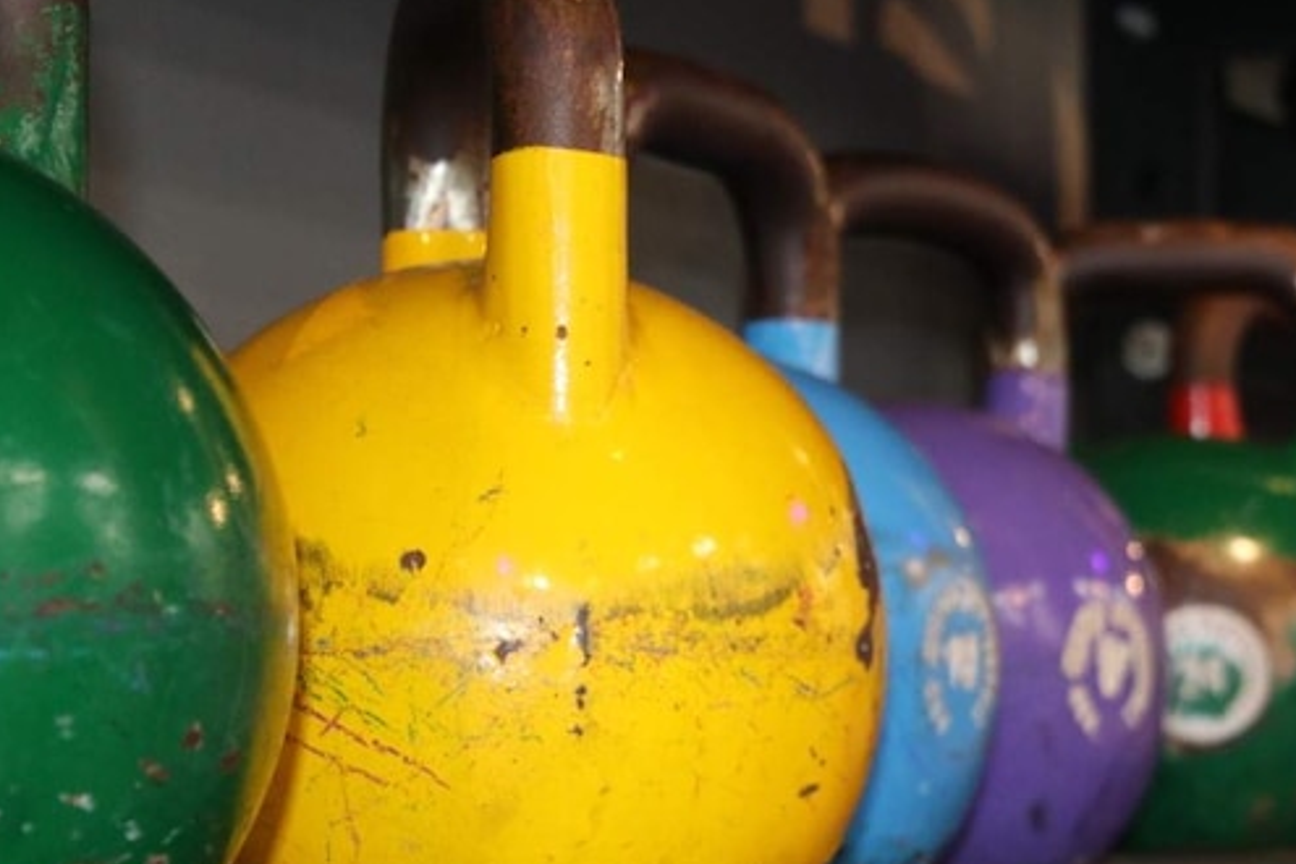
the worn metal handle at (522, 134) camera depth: 122 centimeters
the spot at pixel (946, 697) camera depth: 141 centimeters
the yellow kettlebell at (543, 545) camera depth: 121 centimeters
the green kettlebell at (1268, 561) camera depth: 165 centimeters
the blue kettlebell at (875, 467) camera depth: 143 centimeters
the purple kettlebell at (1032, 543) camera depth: 151 centimeters
